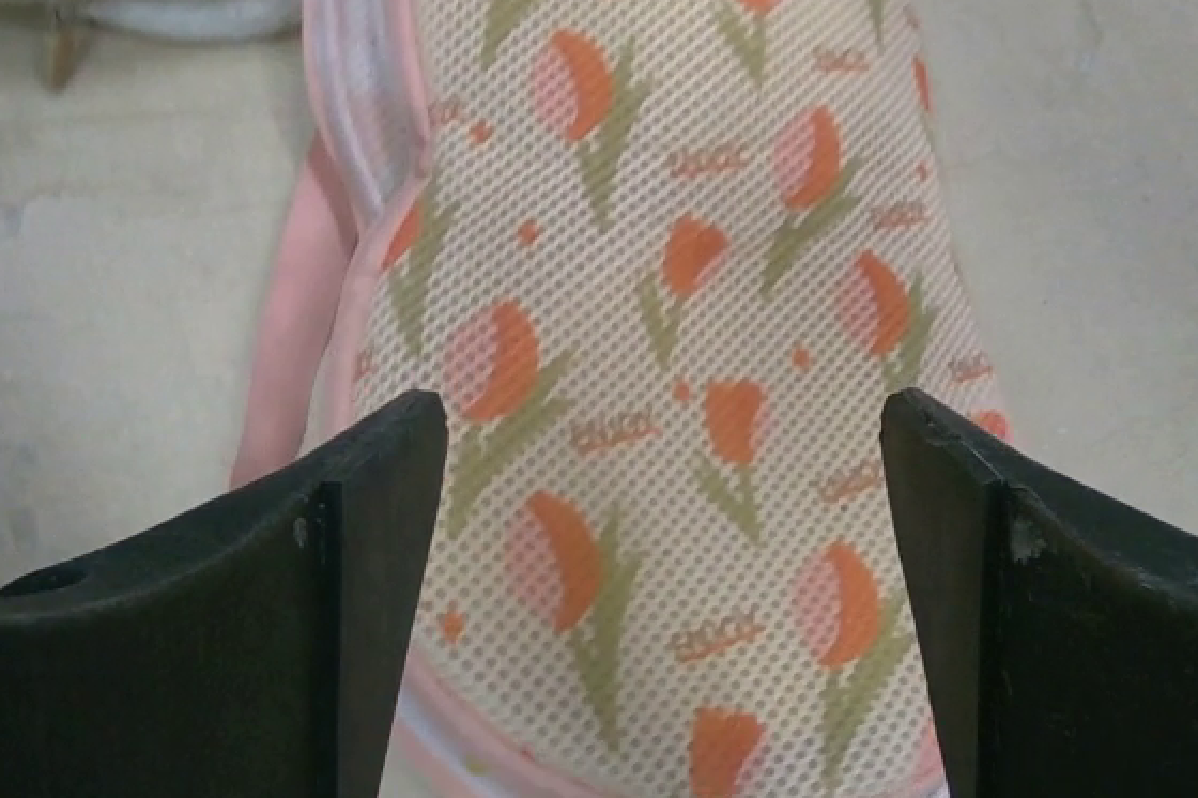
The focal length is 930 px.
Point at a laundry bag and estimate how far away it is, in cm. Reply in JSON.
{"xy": [619, 234], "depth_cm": 23.1}
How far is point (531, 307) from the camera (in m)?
0.221
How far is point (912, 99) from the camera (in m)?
0.282
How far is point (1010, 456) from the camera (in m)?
0.111
